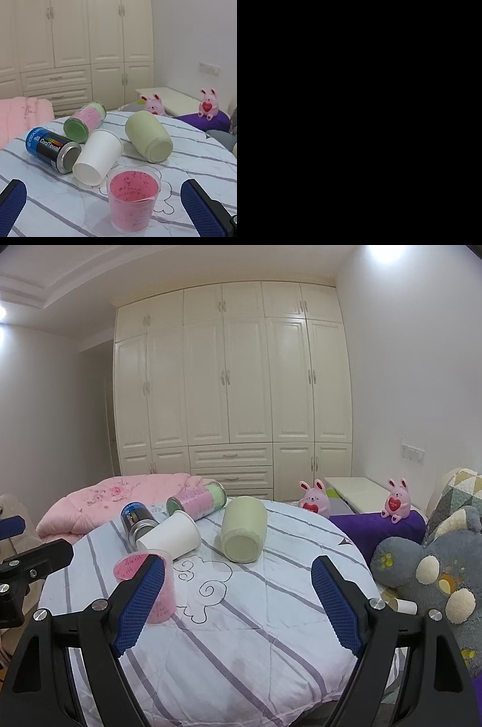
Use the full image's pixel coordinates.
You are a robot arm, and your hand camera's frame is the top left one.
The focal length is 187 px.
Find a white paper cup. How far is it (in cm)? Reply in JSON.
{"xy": [99, 156], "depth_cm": 29.6}
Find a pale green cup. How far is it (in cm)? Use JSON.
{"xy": [149, 141], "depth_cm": 33.4}
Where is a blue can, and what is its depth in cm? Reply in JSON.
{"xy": [53, 149], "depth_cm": 32.2}
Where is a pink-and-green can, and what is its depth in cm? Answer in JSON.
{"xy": [85, 123], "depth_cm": 41.7}
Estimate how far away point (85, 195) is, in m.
0.28
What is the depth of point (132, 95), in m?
2.24
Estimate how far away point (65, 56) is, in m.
1.89
